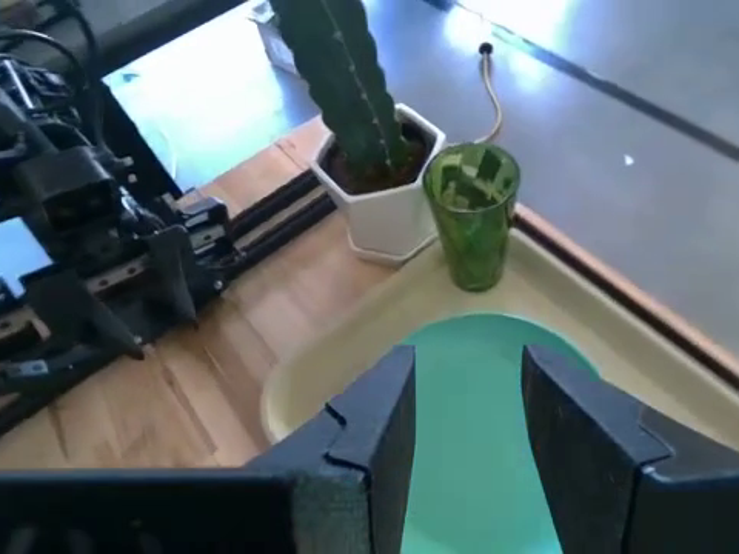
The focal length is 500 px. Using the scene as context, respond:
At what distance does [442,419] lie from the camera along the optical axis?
19.41 inches

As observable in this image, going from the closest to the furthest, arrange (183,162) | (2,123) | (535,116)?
(2,123), (535,116), (183,162)

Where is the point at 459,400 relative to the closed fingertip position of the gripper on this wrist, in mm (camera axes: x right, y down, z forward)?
(69, 106, 392)

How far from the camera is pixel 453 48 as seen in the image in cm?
219.4

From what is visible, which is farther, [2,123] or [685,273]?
[685,273]

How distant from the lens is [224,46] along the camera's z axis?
8.065 feet

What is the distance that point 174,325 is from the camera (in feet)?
2.047

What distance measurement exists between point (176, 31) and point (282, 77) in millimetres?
1452

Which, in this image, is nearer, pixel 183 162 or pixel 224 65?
pixel 183 162

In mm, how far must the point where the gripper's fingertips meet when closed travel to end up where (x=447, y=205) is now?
353

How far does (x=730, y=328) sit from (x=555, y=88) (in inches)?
44.95

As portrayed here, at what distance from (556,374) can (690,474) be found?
0.033 m

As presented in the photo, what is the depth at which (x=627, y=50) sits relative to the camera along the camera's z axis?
196.8cm

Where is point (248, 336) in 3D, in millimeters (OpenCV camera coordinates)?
(-138, 69, 600)

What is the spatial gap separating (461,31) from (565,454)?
2491 millimetres

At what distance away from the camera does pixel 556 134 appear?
1.770 meters

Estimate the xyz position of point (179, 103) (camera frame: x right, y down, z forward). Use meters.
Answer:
(-0.809, -0.745, 2.249)

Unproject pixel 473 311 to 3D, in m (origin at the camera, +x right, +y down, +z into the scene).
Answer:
(0.117, 0.039, 0.552)

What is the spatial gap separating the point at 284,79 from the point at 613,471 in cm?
235.3

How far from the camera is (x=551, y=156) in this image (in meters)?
1.716

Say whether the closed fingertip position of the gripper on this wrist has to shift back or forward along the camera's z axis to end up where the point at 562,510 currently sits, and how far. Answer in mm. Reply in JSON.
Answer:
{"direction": "back", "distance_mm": 25}

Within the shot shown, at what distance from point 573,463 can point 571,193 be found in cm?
168.7

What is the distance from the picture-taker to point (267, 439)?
52.3cm

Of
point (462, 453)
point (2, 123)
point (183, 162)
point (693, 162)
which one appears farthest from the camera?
point (183, 162)

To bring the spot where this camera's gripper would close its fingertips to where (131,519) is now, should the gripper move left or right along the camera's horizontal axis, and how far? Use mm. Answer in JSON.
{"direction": "left", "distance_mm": 39}

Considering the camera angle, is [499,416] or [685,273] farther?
[685,273]

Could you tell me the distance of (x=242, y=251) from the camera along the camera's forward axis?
658 millimetres
